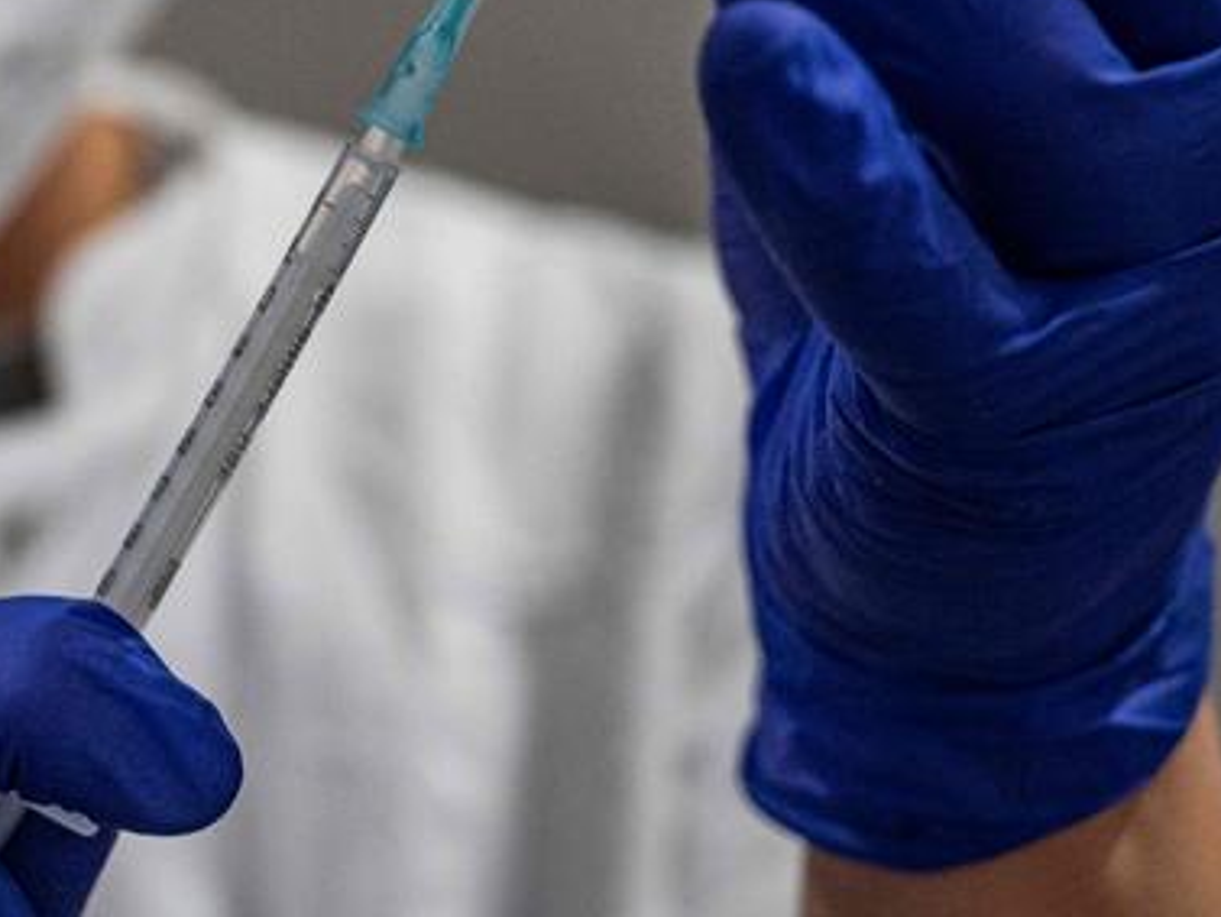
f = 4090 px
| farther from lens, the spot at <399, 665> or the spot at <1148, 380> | spot at <399, 665> |
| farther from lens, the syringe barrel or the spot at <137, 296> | spot at <137, 296> |
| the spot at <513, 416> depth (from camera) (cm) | 68.2 |
